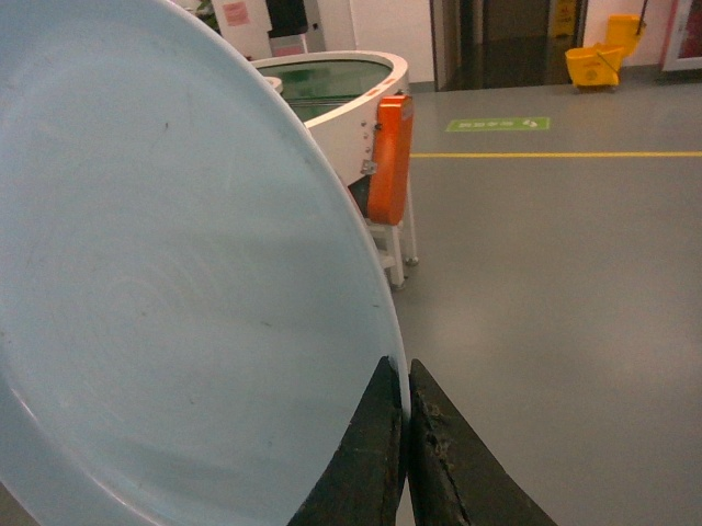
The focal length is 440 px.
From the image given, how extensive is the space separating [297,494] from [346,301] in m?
0.075

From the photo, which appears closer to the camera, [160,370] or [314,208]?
[314,208]

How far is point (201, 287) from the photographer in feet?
0.395

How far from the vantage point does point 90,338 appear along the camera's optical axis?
0.144m

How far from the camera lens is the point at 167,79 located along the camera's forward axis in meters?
0.106

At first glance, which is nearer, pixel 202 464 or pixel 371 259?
pixel 371 259

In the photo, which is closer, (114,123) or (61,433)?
(114,123)

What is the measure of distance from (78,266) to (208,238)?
0.179 ft

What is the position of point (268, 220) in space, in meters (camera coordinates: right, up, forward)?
(-0.021, 0.012, 0.103)

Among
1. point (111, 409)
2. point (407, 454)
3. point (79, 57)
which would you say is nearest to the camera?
point (407, 454)

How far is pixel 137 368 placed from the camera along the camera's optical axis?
0.141 metres

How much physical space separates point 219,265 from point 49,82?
0.072 m

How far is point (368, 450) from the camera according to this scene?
0.070 meters

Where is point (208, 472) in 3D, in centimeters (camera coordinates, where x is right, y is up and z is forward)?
(-4.6, -6.3, 13.7)

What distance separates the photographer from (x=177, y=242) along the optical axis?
0.393ft

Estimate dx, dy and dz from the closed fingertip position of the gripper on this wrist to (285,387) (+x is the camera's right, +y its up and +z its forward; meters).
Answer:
(-0.028, -0.008, 0.016)

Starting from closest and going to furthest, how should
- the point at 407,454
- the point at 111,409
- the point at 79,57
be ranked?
the point at 407,454, the point at 79,57, the point at 111,409

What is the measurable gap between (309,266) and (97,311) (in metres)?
0.082

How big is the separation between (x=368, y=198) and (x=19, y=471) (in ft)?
4.386

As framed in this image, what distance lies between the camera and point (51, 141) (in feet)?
0.418

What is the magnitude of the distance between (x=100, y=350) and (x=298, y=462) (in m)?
0.077

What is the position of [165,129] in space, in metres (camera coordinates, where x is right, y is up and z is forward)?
(-0.049, 0.036, 0.111)

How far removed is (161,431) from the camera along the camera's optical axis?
0.471 ft

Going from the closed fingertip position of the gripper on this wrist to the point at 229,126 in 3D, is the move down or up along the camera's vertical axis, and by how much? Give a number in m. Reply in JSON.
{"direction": "up", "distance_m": 0.056}

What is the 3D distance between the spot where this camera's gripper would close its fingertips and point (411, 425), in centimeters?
1.9

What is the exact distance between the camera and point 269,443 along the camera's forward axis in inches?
4.91
